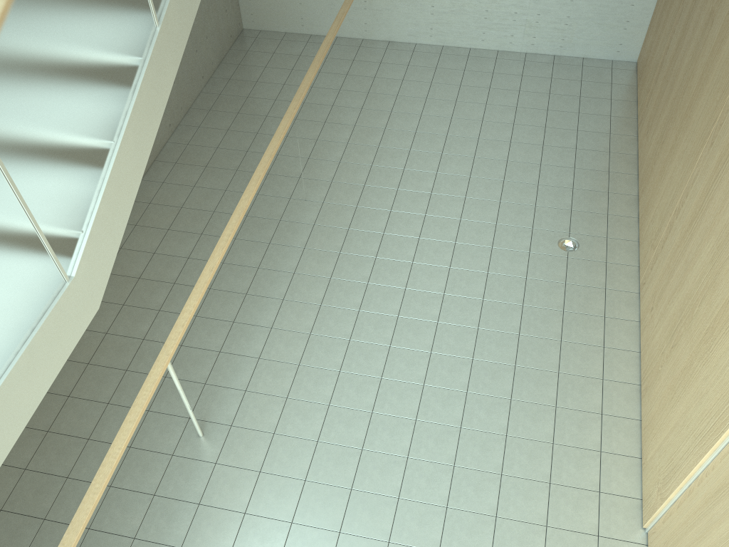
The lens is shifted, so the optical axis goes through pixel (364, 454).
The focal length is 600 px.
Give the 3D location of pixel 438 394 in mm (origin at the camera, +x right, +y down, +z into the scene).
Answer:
(544, -446, 4465)

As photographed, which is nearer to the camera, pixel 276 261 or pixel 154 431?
pixel 154 431

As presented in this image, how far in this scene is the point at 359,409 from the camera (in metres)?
4.41

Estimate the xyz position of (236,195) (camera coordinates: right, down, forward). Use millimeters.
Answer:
(-1215, -2464, 5753)

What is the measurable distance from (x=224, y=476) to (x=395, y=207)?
310 cm

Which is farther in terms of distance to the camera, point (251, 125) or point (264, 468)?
point (251, 125)

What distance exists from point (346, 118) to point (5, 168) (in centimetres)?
488

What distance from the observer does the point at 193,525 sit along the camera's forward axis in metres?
3.95

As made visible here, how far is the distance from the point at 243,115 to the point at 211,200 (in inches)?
56.5

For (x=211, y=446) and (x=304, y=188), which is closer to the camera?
(x=211, y=446)

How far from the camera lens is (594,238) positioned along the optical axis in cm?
531

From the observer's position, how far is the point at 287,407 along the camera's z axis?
4.43 metres

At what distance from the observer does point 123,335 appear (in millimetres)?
4851

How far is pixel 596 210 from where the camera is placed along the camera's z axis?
551 cm

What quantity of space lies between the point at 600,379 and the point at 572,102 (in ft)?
12.3

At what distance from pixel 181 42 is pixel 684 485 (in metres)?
3.72

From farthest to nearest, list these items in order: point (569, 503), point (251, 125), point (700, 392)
point (251, 125) > point (569, 503) > point (700, 392)

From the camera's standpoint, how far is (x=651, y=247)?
4849 mm

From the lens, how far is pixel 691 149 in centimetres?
426

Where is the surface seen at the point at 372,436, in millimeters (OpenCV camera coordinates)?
(58, -125, 4279)

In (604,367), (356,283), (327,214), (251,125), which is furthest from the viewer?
(251,125)

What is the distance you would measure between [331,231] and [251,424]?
2164 millimetres

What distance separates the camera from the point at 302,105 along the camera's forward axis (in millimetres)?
6550
